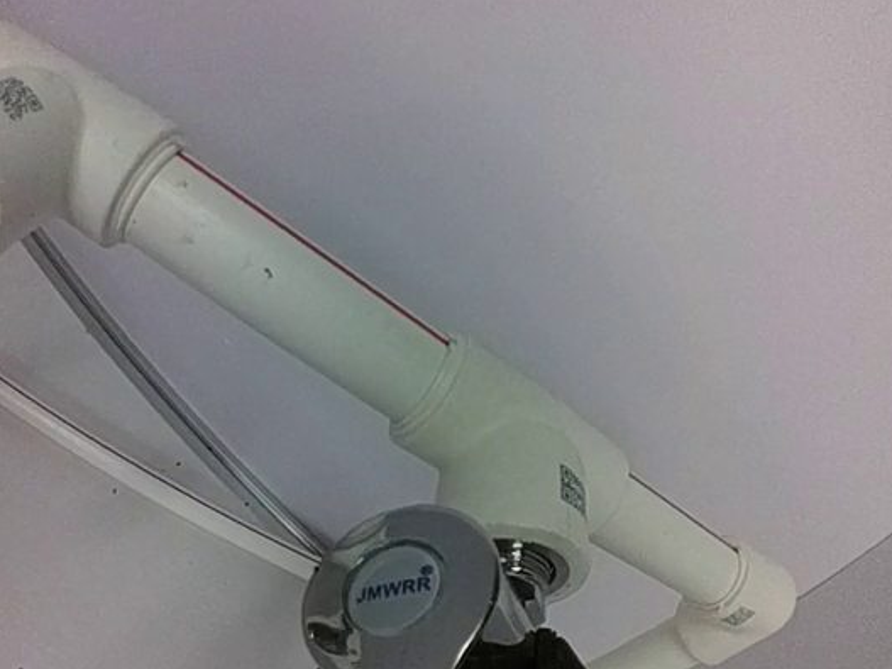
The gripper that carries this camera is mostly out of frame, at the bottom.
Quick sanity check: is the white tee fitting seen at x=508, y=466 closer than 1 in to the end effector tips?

no

